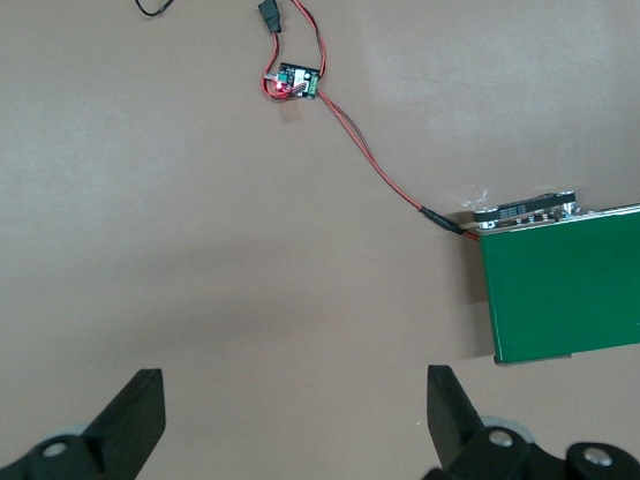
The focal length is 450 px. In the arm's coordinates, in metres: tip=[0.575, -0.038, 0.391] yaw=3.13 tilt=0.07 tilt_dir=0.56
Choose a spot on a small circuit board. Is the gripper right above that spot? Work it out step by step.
Small circuit board: pixel (298, 79)
Spot straight below the gripper: (337, 218)
Gap right in the picture ≈ -0.043 m
Gap up in the picture ≈ 0.169 m
Picture right, in the arm's axes = (cos(yaw), sin(yaw)) = (cos(3.13), sin(3.13)) = (-1.000, 0.012)
Picture up, in the arm's axes = (-sin(yaw), cos(yaw)) = (-0.012, -1.000)
Move = gap right × picture right + gap up × picture up = -0.043 × (-1.000, 0.012) + 0.169 × (-0.012, -1.000) = (0.041, -0.170) m
Target = tip + move = (0.575, -0.038) + (0.041, -0.170) = (0.616, -0.208) m
Distance to move = √(0.041² + (-0.170)²) = 0.175 m
Lined up (within 0.02 m)? 0.175 ≥ 0.02, so no
